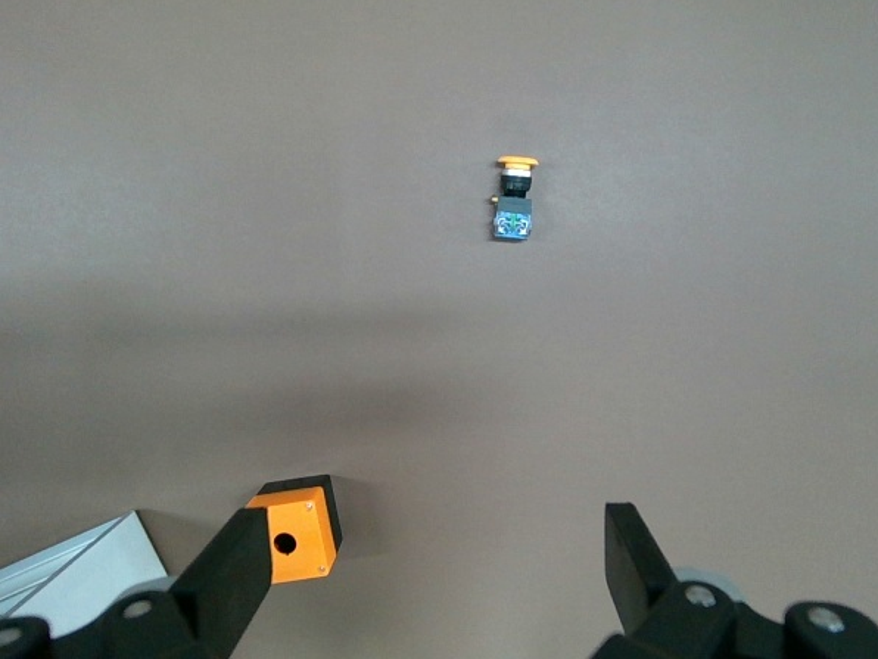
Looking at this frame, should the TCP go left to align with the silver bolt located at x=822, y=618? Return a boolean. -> false
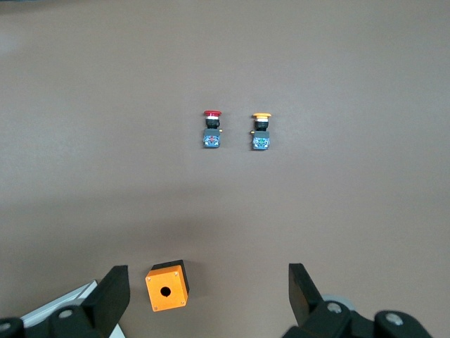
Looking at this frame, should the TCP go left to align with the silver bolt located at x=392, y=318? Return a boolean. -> false
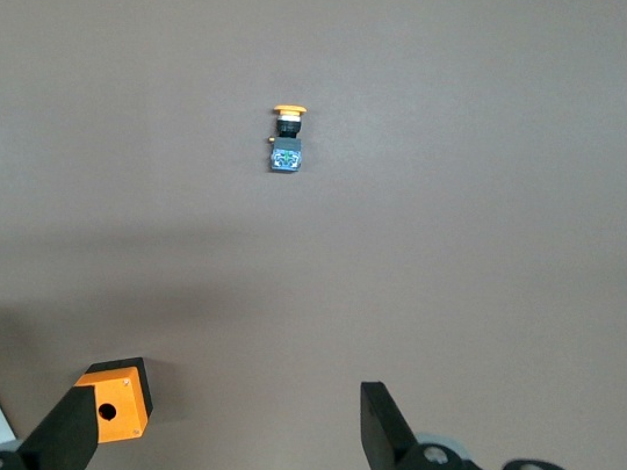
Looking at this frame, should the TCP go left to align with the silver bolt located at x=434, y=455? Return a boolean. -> false
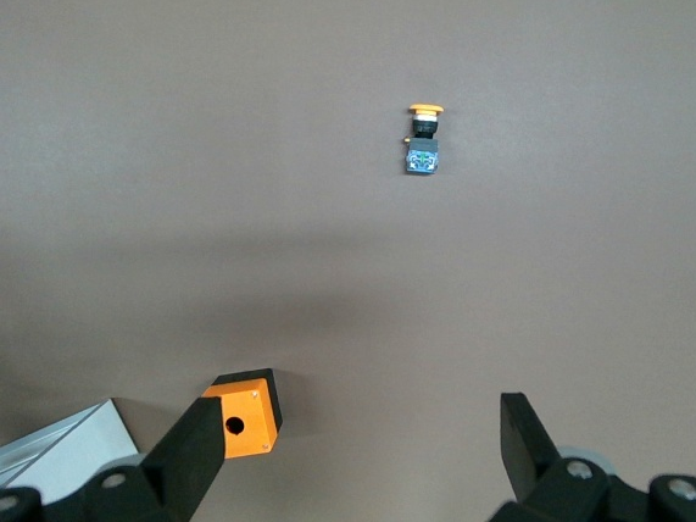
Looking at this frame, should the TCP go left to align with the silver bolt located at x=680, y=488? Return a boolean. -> false
